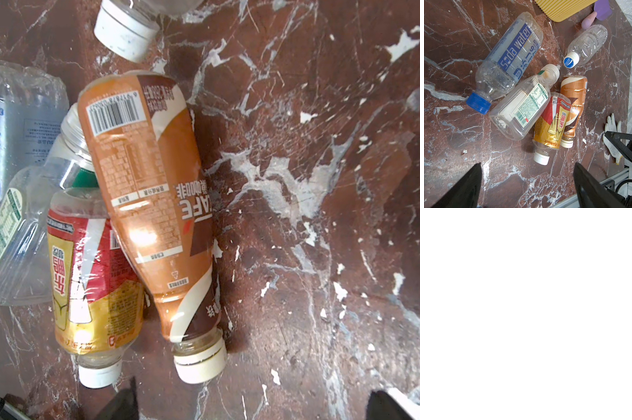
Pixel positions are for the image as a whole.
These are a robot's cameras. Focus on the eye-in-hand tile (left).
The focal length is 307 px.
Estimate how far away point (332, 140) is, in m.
0.15
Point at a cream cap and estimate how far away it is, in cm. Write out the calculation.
Location: (201, 364)
Edge pixels: (177, 374), (226, 354)
Size in pixels = √((226 - 177)² + (374 - 354)²) = 53 px
Actual size ≈ 3.1 cm
Distance from the camera = focal length · actual size / size in pixels = 307 · 3.1 / 53 = 18.0 cm
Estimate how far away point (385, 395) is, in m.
0.09
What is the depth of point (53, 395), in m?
0.35
